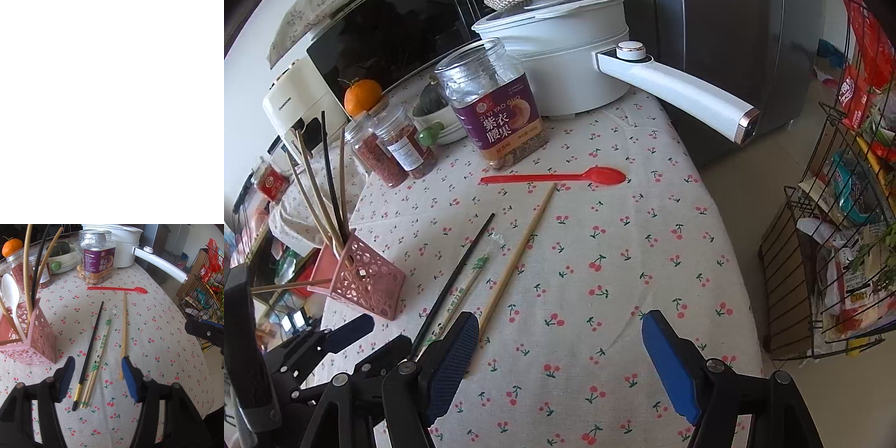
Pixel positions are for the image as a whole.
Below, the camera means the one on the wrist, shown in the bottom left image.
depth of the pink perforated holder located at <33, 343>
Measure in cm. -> Approx. 9.7 cm
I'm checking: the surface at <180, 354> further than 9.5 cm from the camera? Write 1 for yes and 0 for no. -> 1
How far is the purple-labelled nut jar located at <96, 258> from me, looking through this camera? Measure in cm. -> Approx. 20.6 cm
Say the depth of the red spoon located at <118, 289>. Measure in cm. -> Approx. 28.9 cm
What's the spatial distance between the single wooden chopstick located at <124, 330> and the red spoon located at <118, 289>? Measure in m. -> Approx. 0.142 m
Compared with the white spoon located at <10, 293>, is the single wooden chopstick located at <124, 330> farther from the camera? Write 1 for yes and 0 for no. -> 1
